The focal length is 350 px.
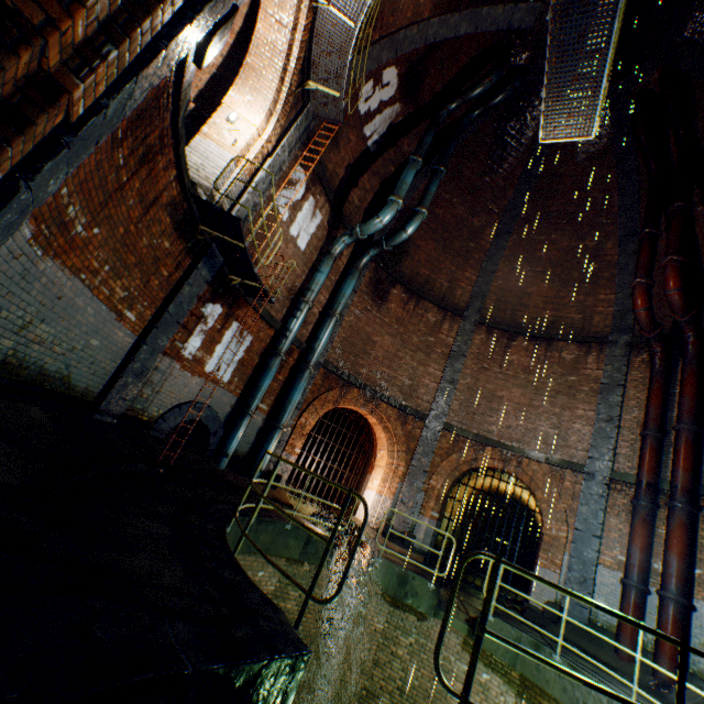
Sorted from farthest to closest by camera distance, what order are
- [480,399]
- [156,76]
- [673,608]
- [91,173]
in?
[480,399], [673,608], [91,173], [156,76]

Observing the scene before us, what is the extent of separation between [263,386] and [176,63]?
27.0 feet

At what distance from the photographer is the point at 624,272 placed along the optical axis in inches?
532

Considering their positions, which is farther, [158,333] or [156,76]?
[158,333]

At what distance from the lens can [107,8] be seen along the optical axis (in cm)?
192

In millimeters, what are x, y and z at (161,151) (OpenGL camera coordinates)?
(-2791, 2936, -5148)

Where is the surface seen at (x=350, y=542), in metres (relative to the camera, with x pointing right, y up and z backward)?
(-0.05, -5.82, -10.73)

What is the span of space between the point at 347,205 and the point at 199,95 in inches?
238

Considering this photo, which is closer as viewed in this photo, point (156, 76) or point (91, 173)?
point (156, 76)

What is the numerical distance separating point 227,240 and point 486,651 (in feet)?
35.9

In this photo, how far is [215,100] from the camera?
8.48m

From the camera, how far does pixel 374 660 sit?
8703 millimetres

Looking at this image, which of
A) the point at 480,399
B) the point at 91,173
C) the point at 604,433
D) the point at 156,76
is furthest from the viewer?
the point at 480,399

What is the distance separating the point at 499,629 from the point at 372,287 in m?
11.3

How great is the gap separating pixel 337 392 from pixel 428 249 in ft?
25.7

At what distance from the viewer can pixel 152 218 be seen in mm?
5953

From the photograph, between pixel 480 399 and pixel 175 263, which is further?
pixel 480 399

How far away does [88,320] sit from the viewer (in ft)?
18.5

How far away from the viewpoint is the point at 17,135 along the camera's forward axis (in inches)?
72.9

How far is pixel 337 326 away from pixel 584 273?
34.6ft

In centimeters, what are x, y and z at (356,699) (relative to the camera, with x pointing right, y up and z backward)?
(12, -832, -844)

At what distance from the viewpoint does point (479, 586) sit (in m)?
13.6

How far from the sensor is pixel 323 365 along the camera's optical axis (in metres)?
12.8
